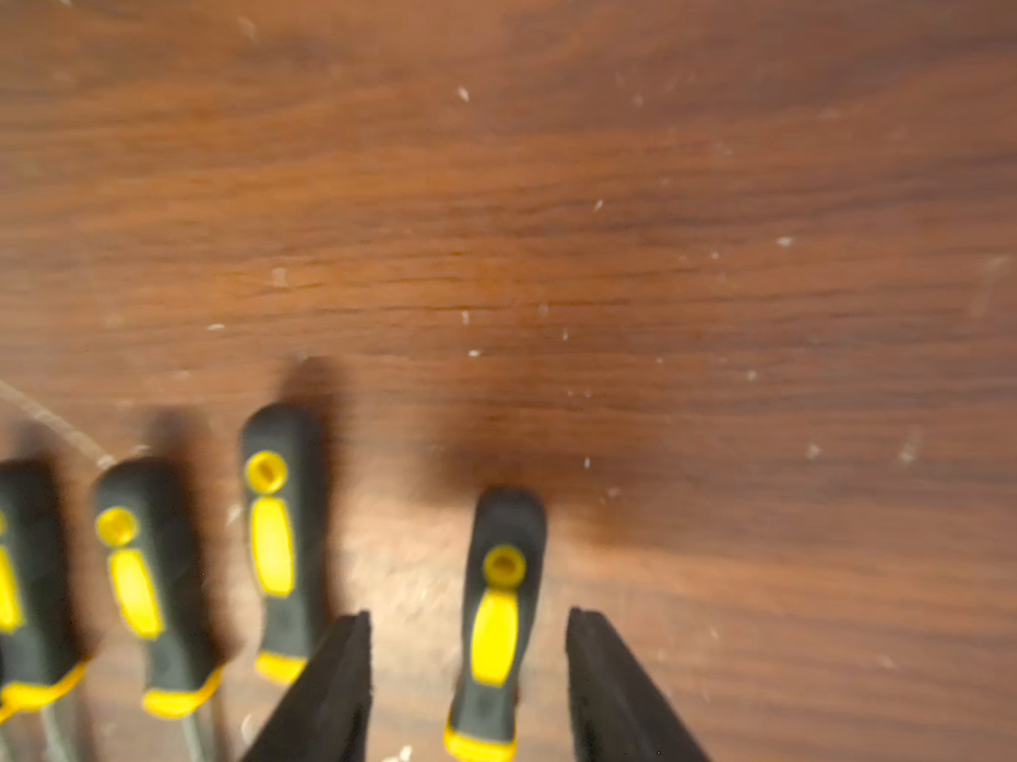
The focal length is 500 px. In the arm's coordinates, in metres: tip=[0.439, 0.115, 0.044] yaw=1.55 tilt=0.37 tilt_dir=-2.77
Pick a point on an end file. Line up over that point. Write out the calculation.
End file: at (493, 637)
Going straight down, the gripper lands at: (474, 619)
Offset right in the image ≈ 0.004 m
Offset up in the image ≈ -0.003 m
Image right, in the arm's axes = (cos(yaw), sin(yaw)) = (cos(1.55), sin(1.55)) = (0.021, 1.000)
Image up, in the arm's axes = (-sin(yaw), cos(yaw)) = (-1.000, 0.021)
Move = offset right × image right + offset up × image up = 0.004 × (0.021, 1.000) + (-0.003) × (-1.000, 0.021) = (0.003, 0.004) m
New position = tip + move = (0.439, 0.115) + (0.003, 0.004) = (0.442, 0.119) m
Length of the move = √(0.003² + 0.004²) = 0.005 m
Lined up to begin with (within 0.02 m)? 0.005 < 0.02, so yes
